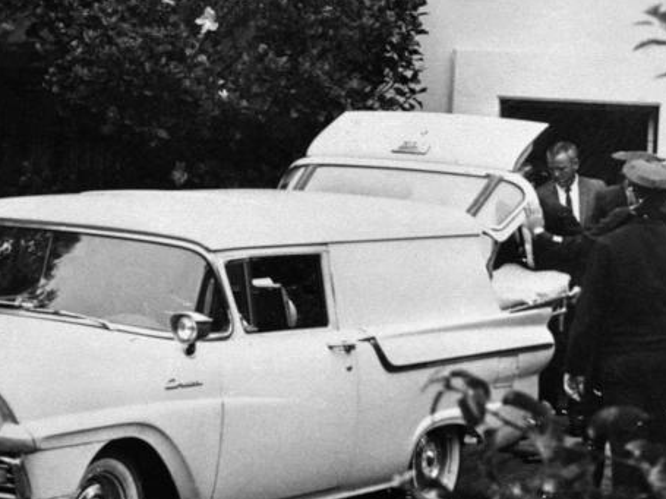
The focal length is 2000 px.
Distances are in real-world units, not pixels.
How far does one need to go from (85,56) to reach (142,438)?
5576mm

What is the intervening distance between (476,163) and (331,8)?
211 cm

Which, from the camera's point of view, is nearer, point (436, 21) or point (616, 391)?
point (616, 391)

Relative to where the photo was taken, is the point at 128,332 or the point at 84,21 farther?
the point at 84,21

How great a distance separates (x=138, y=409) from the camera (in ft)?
26.3

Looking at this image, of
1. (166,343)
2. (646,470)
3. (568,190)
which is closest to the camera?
(646,470)

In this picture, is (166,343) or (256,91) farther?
(256,91)

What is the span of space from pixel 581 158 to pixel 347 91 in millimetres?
2167

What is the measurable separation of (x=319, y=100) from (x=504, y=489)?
10.7 metres

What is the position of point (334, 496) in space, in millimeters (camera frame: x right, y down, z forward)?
(6, 1147, 9293)

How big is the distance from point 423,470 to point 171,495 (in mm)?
1788

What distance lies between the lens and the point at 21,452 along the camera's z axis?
24.8 ft

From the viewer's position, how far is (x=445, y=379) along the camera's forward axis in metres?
2.88

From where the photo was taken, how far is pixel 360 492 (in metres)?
9.42

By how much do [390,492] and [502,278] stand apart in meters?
1.81

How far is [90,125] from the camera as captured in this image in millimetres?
13794

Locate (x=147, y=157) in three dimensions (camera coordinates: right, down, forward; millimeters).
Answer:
(-1286, -638, 13800)

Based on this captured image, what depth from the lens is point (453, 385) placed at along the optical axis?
284 centimetres

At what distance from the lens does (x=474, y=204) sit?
11.6 m

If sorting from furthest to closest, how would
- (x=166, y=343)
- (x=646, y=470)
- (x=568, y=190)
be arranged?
(x=568, y=190) → (x=166, y=343) → (x=646, y=470)

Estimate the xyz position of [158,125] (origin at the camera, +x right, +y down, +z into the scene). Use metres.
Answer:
(-1.17, -0.84, 13.38)

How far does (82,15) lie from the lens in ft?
43.5

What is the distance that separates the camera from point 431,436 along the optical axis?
10.1 meters
